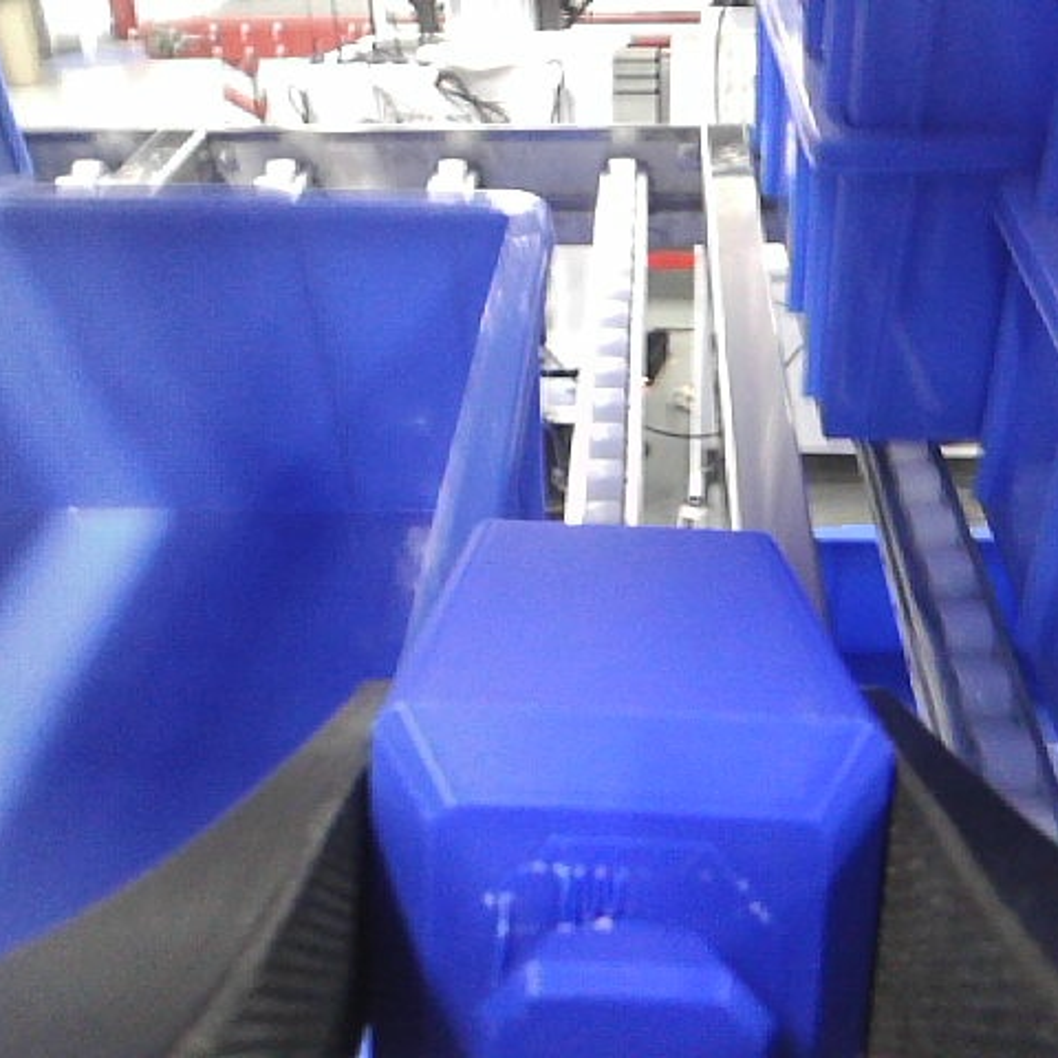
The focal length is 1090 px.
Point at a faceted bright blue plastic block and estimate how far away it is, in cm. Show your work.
Pixel: (633, 765)
Edges: (374, 783), (885, 806)
Size in the image = sqrt((885 - 374)^2 + (806 - 783)^2) = 512 px
Real size ≈ 4.4 cm
Depth = focal length * real size / size in the image = 1090 * 4.4 / 512 = 9.4 cm
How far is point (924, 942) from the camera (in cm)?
8.4
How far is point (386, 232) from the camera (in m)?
0.470
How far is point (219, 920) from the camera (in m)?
0.072
